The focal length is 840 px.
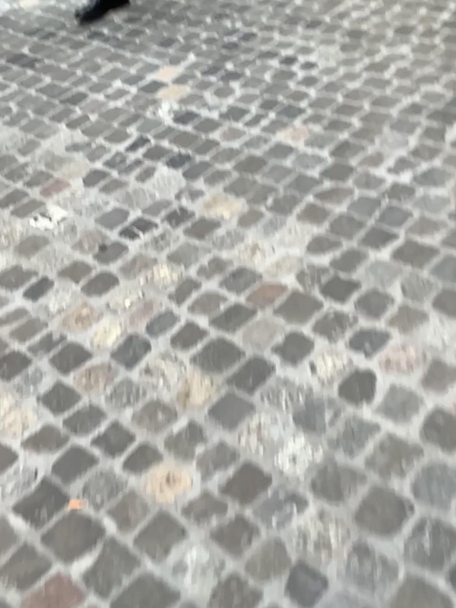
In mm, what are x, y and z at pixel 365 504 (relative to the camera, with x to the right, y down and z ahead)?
(259, 374, 1602)

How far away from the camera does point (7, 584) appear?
5.30 ft

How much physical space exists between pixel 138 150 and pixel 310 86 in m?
0.62

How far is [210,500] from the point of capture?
1.68 metres

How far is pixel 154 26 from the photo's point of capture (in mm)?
3371

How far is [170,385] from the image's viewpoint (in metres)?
1.92

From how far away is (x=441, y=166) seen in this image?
7.68 ft

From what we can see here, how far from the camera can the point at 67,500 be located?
1733mm

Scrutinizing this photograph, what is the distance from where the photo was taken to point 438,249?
209cm

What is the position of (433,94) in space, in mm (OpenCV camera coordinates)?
(655, -666, 2626)

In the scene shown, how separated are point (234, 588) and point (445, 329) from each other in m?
0.74

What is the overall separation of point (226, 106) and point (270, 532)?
5.31ft

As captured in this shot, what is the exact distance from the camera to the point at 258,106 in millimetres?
2759

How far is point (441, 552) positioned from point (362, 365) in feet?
1.54

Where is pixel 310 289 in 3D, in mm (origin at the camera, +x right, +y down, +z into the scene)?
(202, -36, 2065)

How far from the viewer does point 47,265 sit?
234 centimetres

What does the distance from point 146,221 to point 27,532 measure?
1.00 metres

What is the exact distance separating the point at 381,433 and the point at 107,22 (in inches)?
95.1
